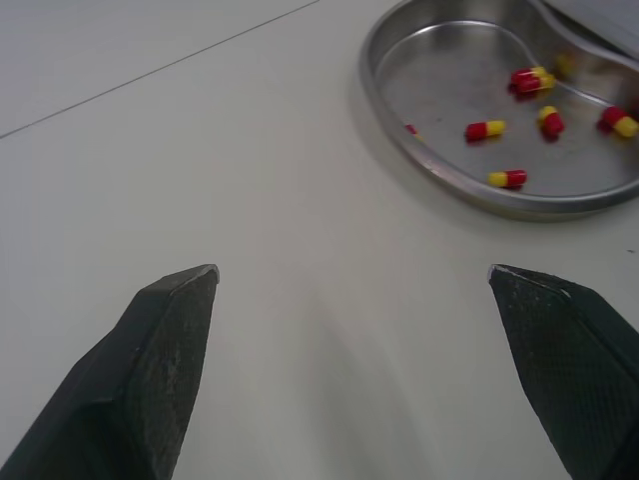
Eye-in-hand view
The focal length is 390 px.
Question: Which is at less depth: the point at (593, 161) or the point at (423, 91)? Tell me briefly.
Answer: The nearer one is the point at (593, 161).

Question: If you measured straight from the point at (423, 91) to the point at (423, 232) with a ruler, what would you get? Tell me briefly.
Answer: About 0.104 meters apart.

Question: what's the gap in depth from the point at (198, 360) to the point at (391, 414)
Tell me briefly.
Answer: Looks like 0.069 meters.

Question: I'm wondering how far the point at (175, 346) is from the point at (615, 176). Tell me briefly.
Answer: Around 0.209 meters.

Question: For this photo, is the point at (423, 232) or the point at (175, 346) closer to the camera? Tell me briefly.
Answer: Should be the point at (175, 346).

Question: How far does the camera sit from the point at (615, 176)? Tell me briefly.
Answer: 0.188 meters.

